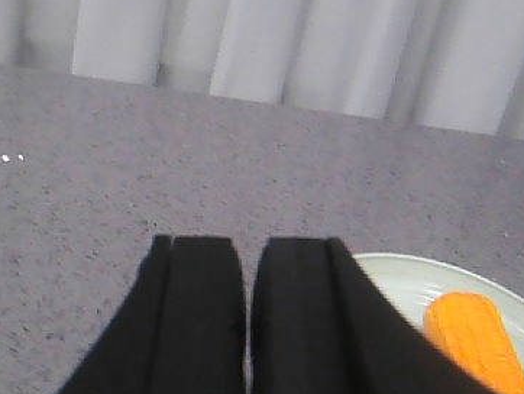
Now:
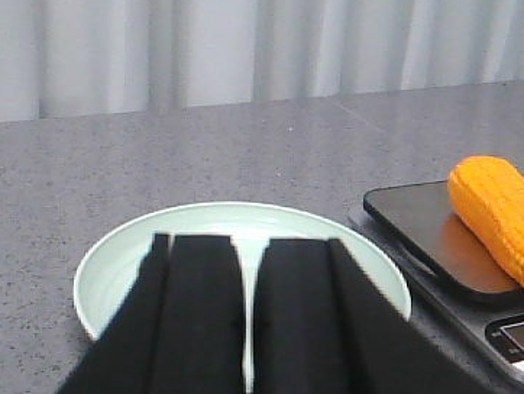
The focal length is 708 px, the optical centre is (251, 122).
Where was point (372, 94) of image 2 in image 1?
out of view
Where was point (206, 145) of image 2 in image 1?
[434, 176]
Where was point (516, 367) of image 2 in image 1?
out of view
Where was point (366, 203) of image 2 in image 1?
out of view
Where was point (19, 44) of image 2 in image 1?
[277, 29]
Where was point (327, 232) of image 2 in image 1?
out of view
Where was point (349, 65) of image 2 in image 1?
out of view
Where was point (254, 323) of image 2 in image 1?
on the gripper
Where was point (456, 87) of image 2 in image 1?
out of view
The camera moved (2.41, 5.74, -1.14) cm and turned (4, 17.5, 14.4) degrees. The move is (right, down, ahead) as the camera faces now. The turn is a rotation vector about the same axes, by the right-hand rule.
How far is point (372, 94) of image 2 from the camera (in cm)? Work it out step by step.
Same point in image 1: out of view, so can't triangulate
Depth ≈ 89.2 cm
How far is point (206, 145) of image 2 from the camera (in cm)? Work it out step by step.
Same point in image 1: (434, 176)
Lens distortion: small
Without the rotation = (434, 176) rotated by (-4, -17.5, -14.4) degrees = (230, 204)
Shift in y = 204 - 145 = 59 px
Pixels from centre = 204 - 122 = 82 px
Depth = (focal length · move down - pixels from centre · move ahead) / shift = (708 · 5.74 - 82 · (-1.14)) / 59 = (4063.92 - (-93.48)) / 59 = 4157.4 / 59 = 70.5 cm
